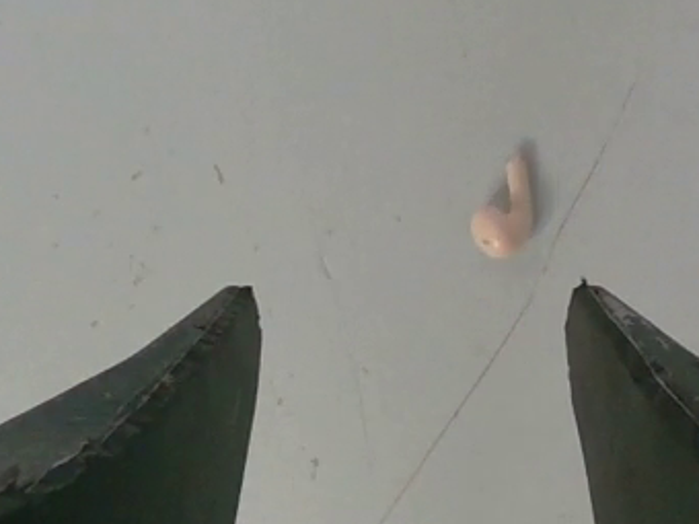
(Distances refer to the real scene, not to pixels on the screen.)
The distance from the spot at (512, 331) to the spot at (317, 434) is 0.082 meters.
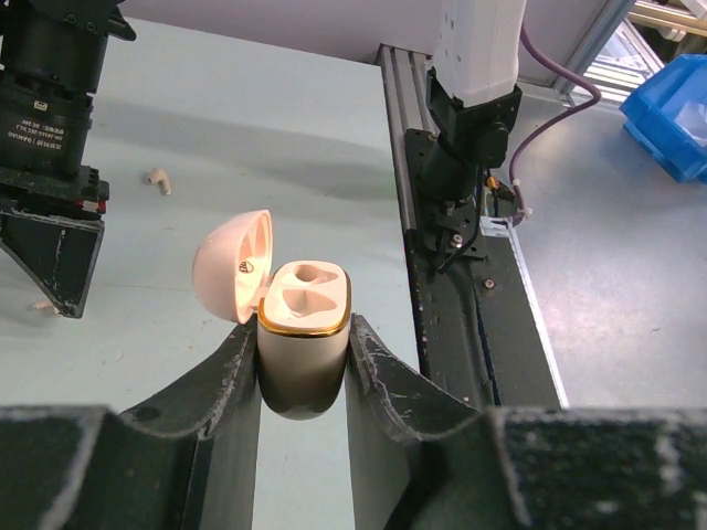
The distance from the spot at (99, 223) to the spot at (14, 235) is 0.052 meters.
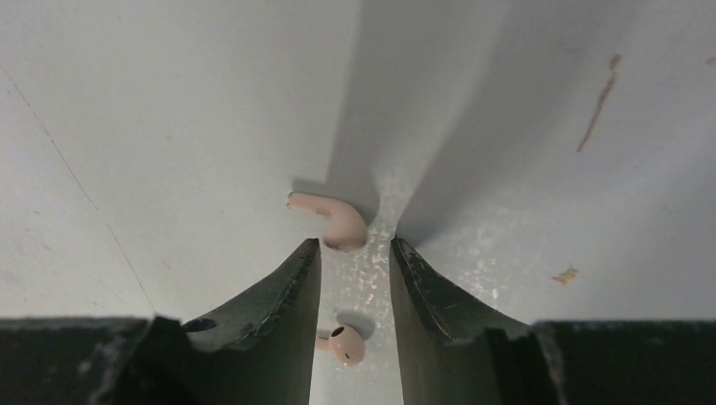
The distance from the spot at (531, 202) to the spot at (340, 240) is 0.066 meters.
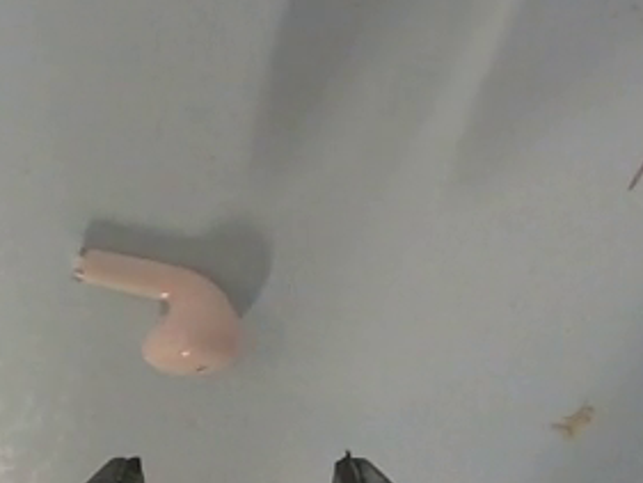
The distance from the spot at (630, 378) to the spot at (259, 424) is 0.069 meters.
